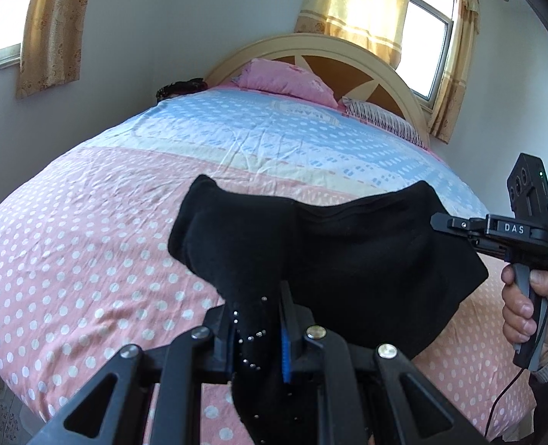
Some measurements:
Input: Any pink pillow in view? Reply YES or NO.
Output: YES
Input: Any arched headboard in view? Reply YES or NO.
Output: YES
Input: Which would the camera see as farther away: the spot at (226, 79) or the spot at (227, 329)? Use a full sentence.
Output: Between the spot at (226, 79) and the spot at (227, 329), the more distant from the lens is the spot at (226, 79).
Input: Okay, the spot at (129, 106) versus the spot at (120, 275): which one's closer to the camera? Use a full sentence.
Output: Of the spot at (129, 106) and the spot at (120, 275), nearest the camera position is the spot at (120, 275).
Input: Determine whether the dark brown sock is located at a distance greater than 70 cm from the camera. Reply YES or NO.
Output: I can't see the dark brown sock here.
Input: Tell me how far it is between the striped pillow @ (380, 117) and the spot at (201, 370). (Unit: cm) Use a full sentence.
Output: A string stretched from the striped pillow @ (380, 117) to the spot at (201, 370) would measure 169.1 cm.
